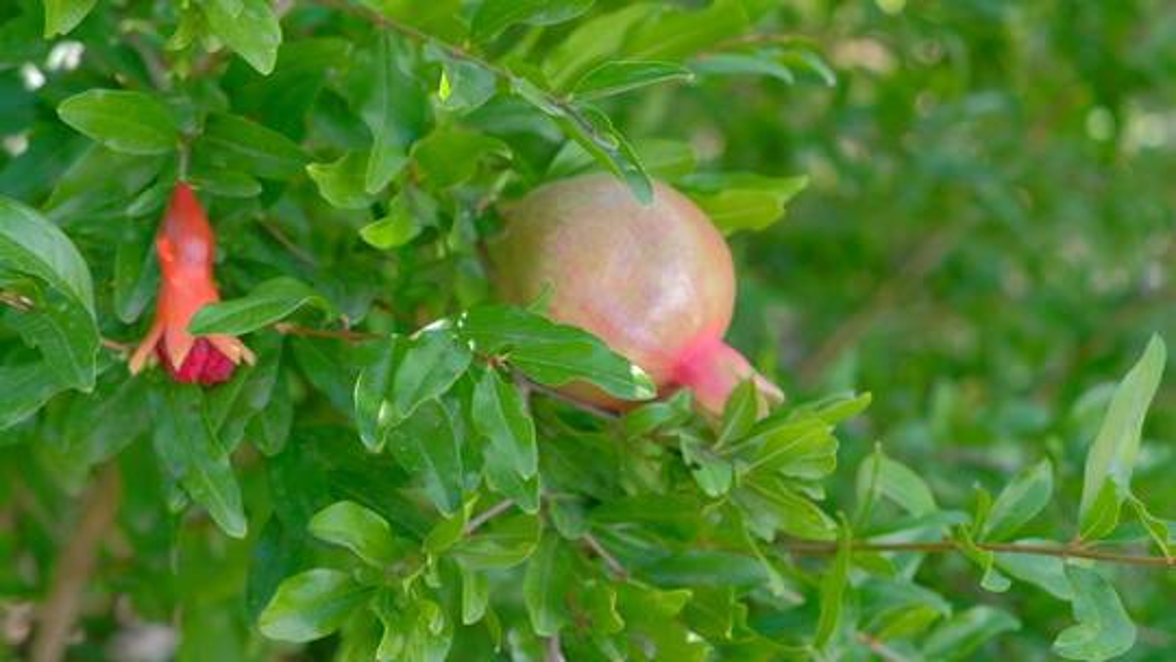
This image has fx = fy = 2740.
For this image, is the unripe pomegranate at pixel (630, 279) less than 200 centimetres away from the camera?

Yep.

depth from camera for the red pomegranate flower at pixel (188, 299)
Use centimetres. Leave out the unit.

66.4

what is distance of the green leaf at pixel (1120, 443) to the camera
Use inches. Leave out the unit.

27.6

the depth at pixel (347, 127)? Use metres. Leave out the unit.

0.721

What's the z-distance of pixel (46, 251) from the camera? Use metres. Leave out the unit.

0.631

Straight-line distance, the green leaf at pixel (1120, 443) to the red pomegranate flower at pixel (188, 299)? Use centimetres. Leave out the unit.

23.9

